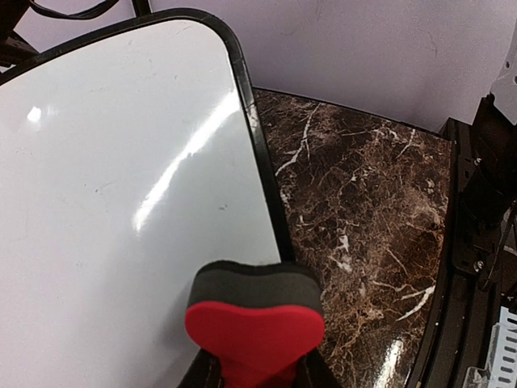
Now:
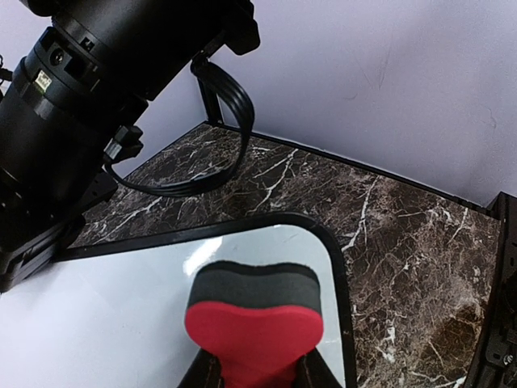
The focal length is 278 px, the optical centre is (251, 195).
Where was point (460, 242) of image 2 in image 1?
[410, 157]
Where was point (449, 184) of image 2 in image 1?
[395, 112]
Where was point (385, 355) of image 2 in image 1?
[340, 264]
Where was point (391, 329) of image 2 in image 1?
[343, 237]
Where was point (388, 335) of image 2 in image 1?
[340, 243]
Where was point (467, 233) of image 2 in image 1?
[416, 149]
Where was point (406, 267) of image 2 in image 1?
[354, 178]
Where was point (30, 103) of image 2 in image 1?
moved
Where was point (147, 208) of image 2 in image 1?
hidden
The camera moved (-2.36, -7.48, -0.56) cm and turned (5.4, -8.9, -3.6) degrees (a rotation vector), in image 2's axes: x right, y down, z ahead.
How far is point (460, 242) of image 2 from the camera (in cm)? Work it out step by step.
In image 1: (410, 157)
Lens distortion: too large to triangulate
Estimated depth ≈ 31.7 cm
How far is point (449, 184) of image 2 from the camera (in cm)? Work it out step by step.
In image 1: (395, 112)
Lens distortion: too large to triangulate
Estimated depth ≈ 43.4 cm
